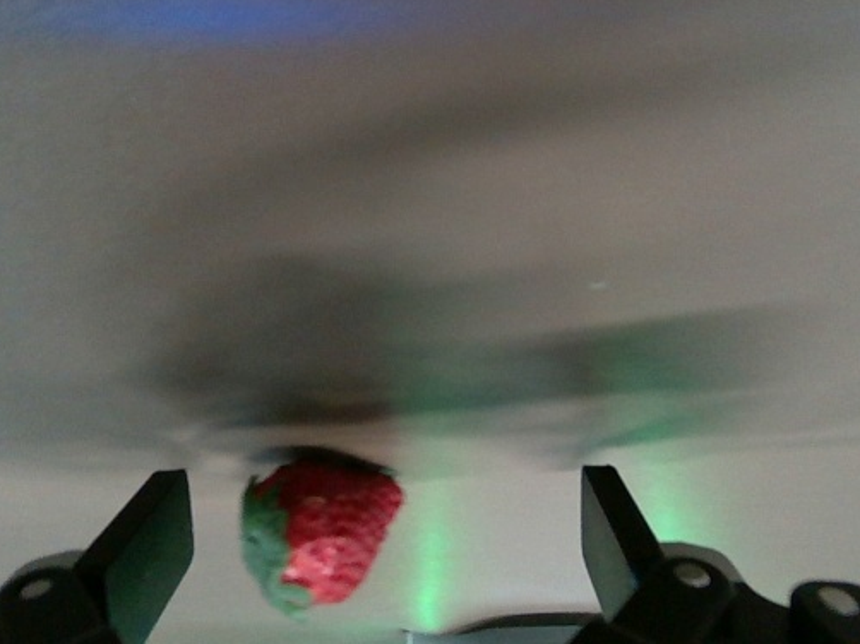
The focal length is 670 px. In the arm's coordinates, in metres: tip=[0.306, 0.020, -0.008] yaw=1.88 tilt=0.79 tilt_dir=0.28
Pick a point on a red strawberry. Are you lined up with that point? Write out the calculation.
Red strawberry: at (317, 516)
Going straight down, the gripper lands at: (387, 476)
Offset right in the image: about -0.014 m
Offset up in the image: about 0.019 m (as if seen from straight overhead; perspective puts the point's pixel below the landing spot)
Image right, in the arm's axes = (cos(yaw), sin(yaw)) = (cos(1.88), sin(1.88)) = (-0.304, 0.953)
Image up, in the arm's axes = (-sin(yaw), cos(yaw)) = (-0.953, -0.304)
Move = offset right * image right + offset up * image up = -0.014 * (-0.304, 0.953) + 0.019 * (-0.953, -0.304) = (-0.014, -0.019) m
Target = tip + move = (0.306, 0.020) + (-0.014, -0.019) = (0.292, 0.001) m
Distance to move = sqrt((-0.014)^2 + (-0.019)^2) = 0.024 m
Lined up (within 0.02 m)? 0.024 >= 0.02, so no
